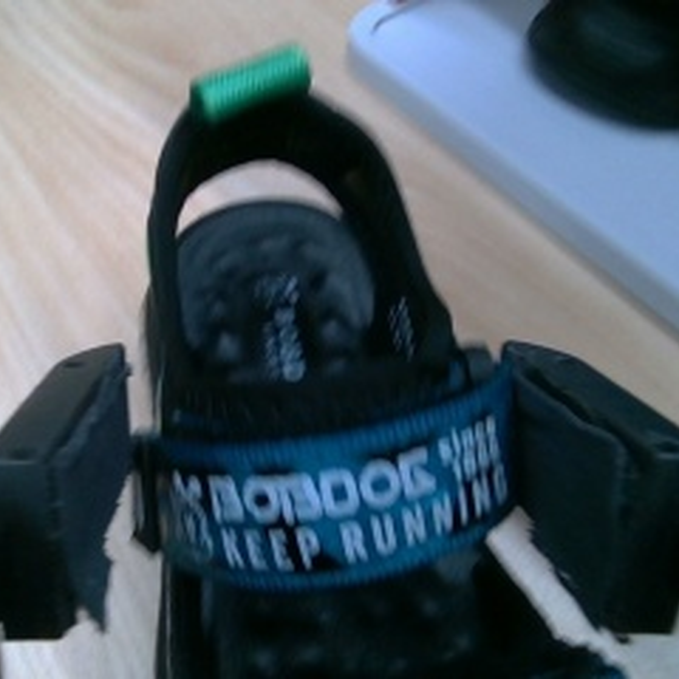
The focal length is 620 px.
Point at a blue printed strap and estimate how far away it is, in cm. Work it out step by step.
Pixel: (312, 513)
Edges: (331, 435), (362, 582)
Apparent span = √((362 - 331)² + (582 - 435)²) = 150 px
Real span ≈ 1.9 cm
Depth = focal length · real span / apparent span = 620 · 1.9 / 150 = 7.9 cm
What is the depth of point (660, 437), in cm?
6.8
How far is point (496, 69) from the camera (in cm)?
23.5
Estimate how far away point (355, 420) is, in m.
0.08
